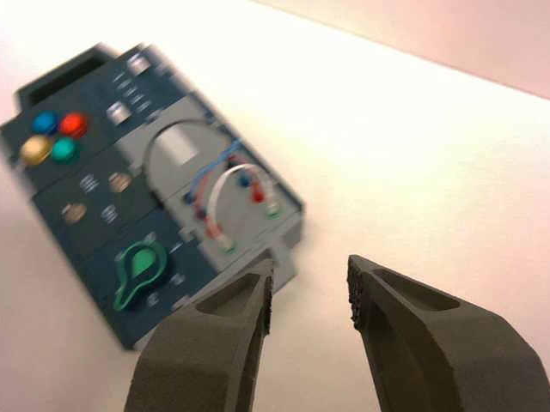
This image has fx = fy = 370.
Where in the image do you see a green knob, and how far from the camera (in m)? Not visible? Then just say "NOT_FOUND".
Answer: (137, 269), 0.341 m
